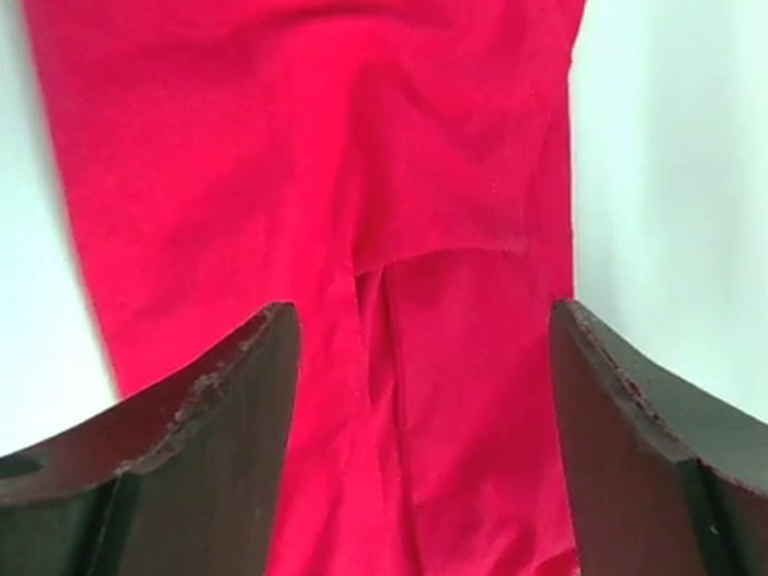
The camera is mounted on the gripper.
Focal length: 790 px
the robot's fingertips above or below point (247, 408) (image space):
Above.
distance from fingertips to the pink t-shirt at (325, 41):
6.6 in.
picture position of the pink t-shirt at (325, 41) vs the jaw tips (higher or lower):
Higher.
